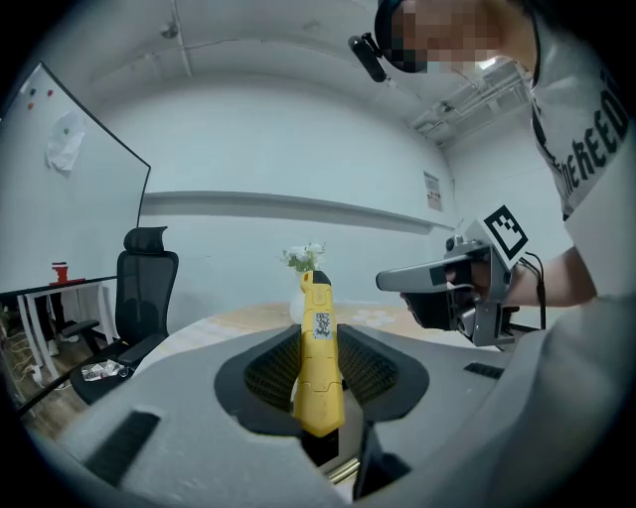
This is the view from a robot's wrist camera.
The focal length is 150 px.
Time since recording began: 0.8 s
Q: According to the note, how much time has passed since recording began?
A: 0.8 seconds
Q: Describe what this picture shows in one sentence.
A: A wide-angle view of a white room shows a yellow tool between black gripper jaws over a table, with a person holding another gripper device on the right and an office chair and whiteboard on the left.
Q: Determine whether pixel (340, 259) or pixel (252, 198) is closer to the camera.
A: pixel (252, 198)
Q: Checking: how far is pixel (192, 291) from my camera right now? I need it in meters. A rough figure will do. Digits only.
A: 1.02
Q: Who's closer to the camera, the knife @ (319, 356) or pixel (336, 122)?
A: knife @ (319, 356)
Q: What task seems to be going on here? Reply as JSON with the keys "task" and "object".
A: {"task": "gripping or handling an object with a gripper", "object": "yellow handheld tool, likely a utility knife"}
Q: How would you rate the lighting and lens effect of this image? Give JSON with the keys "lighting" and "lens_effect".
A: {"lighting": "bright indoor lighting", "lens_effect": "fisheye distortion with dark corners"}
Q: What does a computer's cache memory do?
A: It stores frequently used data so the processor can reach it quickly.
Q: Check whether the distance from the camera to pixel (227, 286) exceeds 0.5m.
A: Yes
